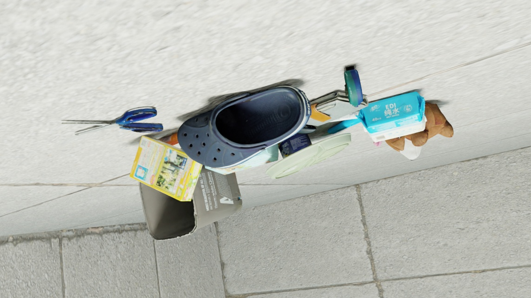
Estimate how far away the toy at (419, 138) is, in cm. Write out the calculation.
Edge pixels: (394, 149), (439, 107)
True span ≈ 14.9 cm
Apparent span = √((439 - 394)² + (149 - 107)²) = 62 px
Focal length ≈ 430 px
Distance from the camera = focal length · true span / apparent span = 430 · 14.9 / 62 = 103.3 cm
